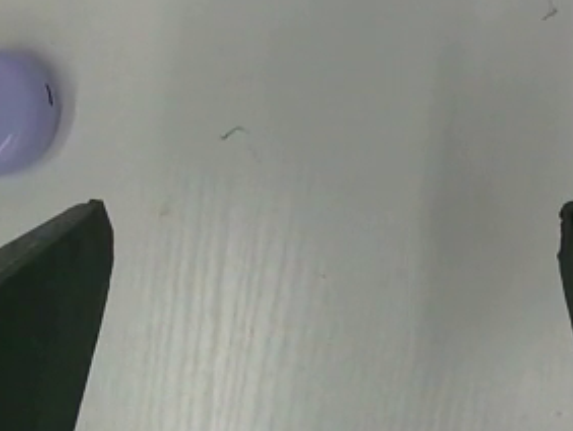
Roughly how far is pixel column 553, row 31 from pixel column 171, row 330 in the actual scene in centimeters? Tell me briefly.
approx 17.7 centimeters
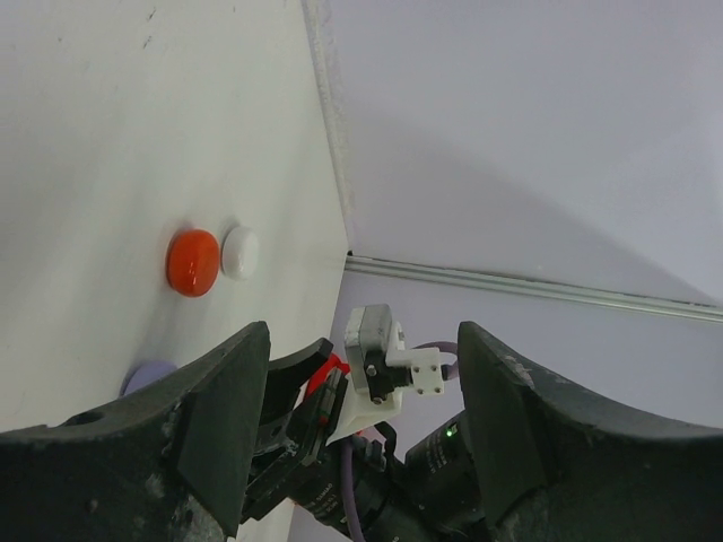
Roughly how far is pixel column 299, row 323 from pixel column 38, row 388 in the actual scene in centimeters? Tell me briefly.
approx 48.2 centimeters
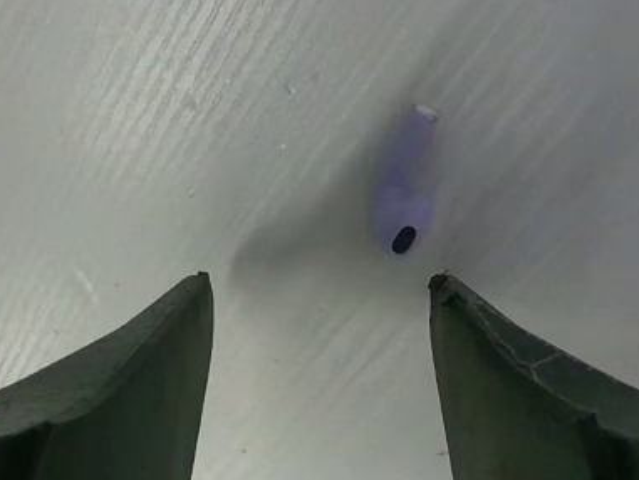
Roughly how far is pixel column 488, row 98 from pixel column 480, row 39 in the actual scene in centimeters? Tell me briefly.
approx 1.2 centimeters
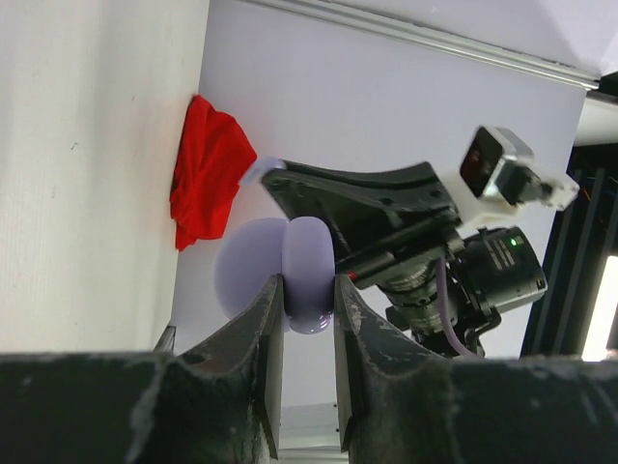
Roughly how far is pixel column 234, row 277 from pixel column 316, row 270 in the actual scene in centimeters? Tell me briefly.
approx 3.9 centimeters
